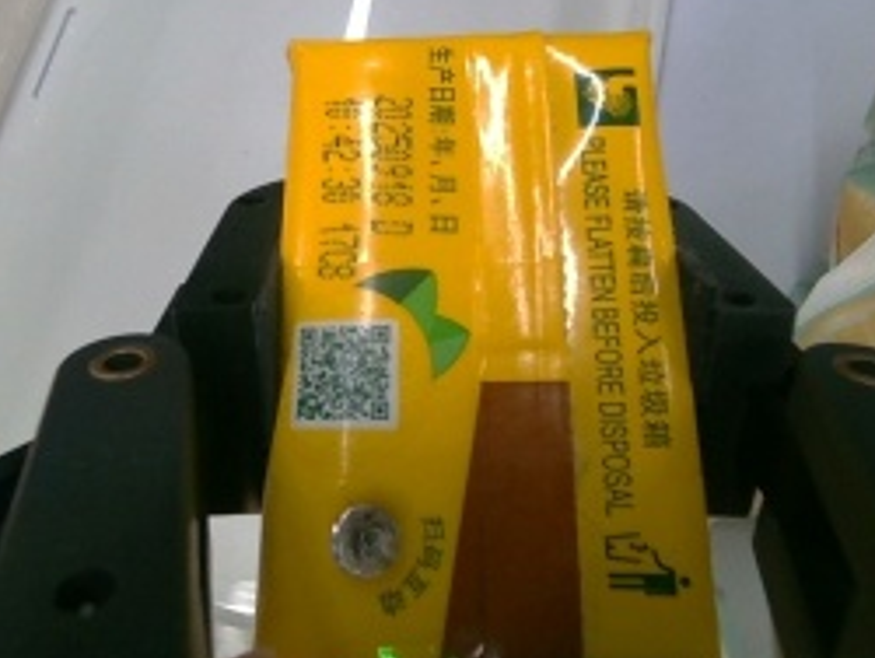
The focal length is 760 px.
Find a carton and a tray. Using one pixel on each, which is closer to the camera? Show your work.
Carton: at (484, 369), depth: about 8.6 cm
Tray: at (8, 106), depth: about 24.8 cm
Compare the depths: 8.6 < 24.8
Answer: carton
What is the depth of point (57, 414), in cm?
6.8
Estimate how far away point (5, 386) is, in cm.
22.3
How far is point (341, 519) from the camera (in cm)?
8.1
